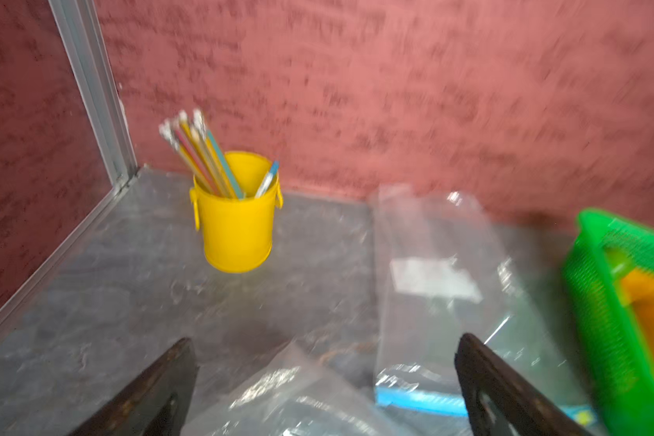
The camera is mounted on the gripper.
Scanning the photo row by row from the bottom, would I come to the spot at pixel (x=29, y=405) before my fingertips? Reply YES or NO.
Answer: YES.
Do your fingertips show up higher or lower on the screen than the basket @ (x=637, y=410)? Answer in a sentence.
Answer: The fingertips are higher in the shot.
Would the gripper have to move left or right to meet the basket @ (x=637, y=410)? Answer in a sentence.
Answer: Aligning the TCP with the basket @ (x=637, y=410) requires a shift to the right.
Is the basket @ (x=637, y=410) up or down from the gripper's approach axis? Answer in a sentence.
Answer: For pointing at the basket @ (x=637, y=410), the required vertical shift in the gripper's frame is down.
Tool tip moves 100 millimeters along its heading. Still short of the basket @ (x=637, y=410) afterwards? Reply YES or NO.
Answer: NO
